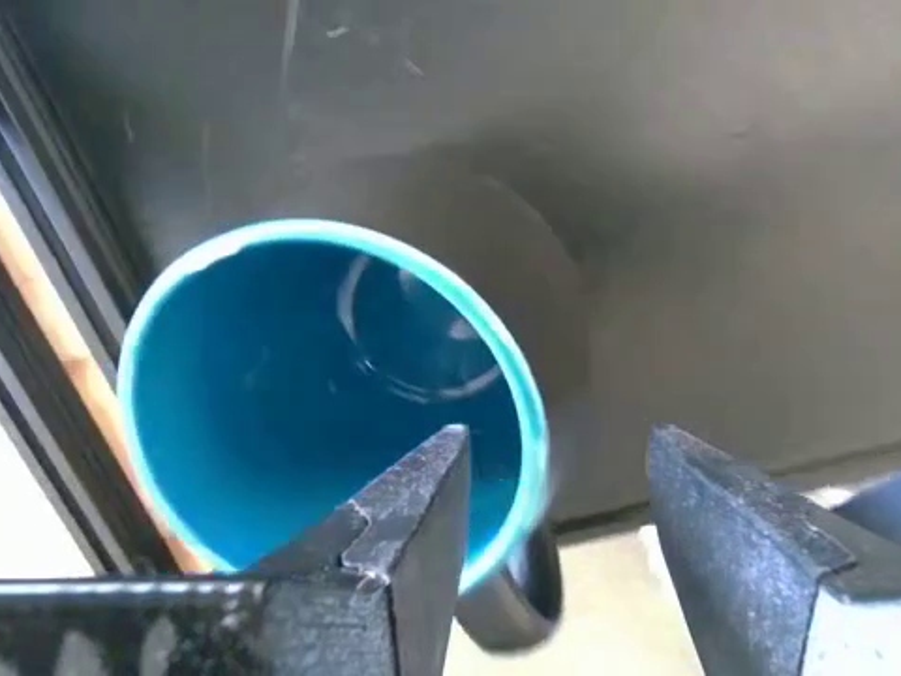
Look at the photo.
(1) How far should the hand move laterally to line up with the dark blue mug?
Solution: Measured left/right from the fingertips, the dark blue mug sits 63 mm left.
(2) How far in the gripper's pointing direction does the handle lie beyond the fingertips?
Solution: The approach-axis offset between the TCP and the handle is 28 mm.
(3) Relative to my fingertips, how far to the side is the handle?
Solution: The off-center distance of the handle from the gripper centerline is 9 mm left.
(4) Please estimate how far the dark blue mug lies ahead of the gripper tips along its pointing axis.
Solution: To be level with the dark blue mug, the gripper must still advance 118 mm.
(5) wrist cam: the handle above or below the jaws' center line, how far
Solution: The gripper-frame vertical offset from the gripper line to the handle comes out to 64 mm down.
